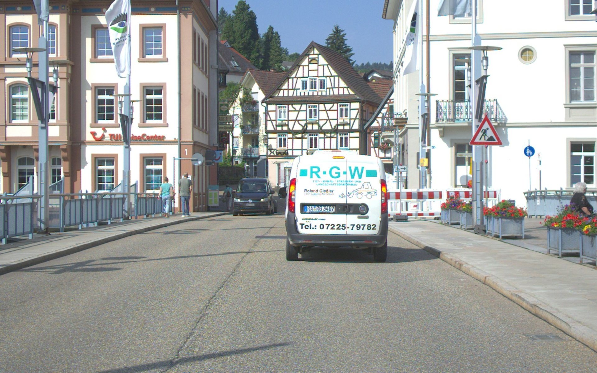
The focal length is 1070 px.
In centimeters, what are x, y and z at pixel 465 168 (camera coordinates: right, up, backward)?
(677, 55, -4278)

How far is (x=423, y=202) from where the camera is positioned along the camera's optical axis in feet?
141

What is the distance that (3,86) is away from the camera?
52.8 meters

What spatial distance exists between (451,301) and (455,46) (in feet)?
102

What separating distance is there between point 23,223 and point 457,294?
12746 millimetres

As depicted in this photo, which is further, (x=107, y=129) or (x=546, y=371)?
(x=107, y=129)

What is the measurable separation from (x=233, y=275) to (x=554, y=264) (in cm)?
505

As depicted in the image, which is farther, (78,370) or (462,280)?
(462,280)

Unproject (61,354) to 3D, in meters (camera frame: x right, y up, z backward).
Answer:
(-1.97, -1.44, -8.96)

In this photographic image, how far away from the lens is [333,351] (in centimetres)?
919

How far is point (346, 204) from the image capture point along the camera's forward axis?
17.7 metres

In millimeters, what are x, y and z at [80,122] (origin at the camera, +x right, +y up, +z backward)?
(-10736, 2984, -53033)

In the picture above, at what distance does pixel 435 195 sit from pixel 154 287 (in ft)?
78.1

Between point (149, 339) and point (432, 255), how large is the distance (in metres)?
11.2

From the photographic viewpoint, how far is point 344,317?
36.9 ft

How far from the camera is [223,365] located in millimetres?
8402

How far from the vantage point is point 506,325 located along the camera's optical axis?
10.7 meters

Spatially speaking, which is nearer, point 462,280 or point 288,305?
point 288,305

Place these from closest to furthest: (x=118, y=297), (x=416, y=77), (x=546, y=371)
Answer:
(x=546, y=371), (x=118, y=297), (x=416, y=77)

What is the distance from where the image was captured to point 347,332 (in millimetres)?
10168

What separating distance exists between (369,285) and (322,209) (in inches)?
144

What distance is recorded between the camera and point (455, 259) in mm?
18533

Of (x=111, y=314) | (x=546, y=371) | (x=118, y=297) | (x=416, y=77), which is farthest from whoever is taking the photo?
(x=416, y=77)
